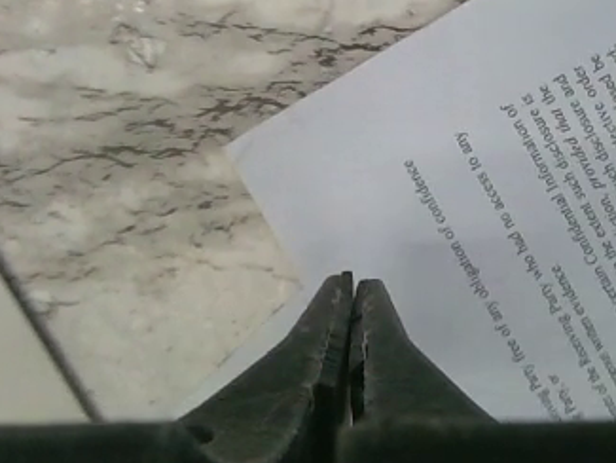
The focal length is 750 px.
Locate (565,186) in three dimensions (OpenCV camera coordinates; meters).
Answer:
(0.060, -0.010, 0.167)

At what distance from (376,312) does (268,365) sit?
0.03 meters

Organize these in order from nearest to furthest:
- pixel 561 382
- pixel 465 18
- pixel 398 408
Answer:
pixel 398 408 < pixel 465 18 < pixel 561 382

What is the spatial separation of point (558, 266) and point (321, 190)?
0.194ft

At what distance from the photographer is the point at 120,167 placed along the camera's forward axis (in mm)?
178

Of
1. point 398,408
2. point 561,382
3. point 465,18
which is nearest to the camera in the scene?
point 398,408

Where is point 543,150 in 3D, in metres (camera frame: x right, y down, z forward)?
(0.054, -0.019, 0.166)

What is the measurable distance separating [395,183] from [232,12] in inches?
2.09

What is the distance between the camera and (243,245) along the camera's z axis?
180mm

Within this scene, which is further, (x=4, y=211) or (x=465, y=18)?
(x=4, y=211)

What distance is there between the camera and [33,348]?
0.626 ft

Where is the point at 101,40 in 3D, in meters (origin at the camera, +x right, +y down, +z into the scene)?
(-0.046, -0.043, 0.171)

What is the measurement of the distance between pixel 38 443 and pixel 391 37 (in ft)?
0.47

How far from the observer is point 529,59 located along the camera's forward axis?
16.1 centimetres

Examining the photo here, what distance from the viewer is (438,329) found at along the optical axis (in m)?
0.18

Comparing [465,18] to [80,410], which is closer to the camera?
[465,18]

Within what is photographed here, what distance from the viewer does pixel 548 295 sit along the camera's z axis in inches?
6.88

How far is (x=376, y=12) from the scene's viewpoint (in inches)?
6.40

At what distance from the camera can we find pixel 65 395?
19.4 centimetres

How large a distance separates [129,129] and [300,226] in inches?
1.78

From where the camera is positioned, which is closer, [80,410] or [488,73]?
[488,73]

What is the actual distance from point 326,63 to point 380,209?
36 millimetres

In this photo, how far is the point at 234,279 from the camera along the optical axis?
0.599ft
